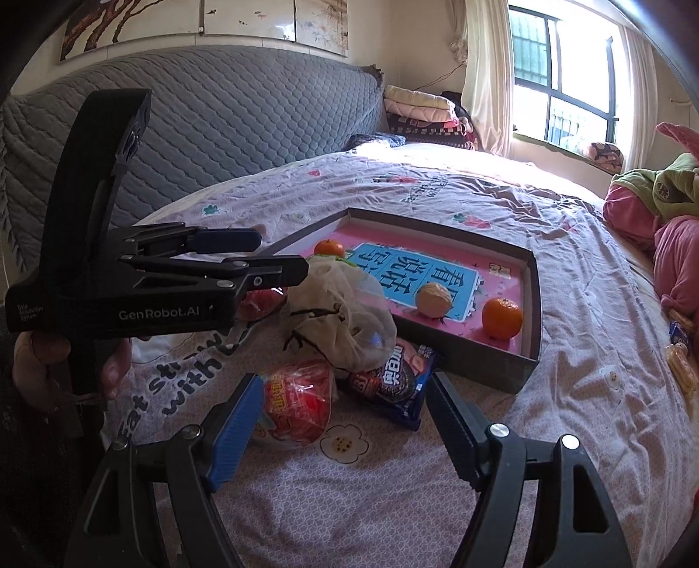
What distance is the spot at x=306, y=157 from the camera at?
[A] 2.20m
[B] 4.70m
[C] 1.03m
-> C
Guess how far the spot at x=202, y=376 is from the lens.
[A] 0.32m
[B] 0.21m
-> B
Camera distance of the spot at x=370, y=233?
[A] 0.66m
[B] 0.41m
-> B
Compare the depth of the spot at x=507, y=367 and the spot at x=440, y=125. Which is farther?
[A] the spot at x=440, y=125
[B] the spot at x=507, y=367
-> A
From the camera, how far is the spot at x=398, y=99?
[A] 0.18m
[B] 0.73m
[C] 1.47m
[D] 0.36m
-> C
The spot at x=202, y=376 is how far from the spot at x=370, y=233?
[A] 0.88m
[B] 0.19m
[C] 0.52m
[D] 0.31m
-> D
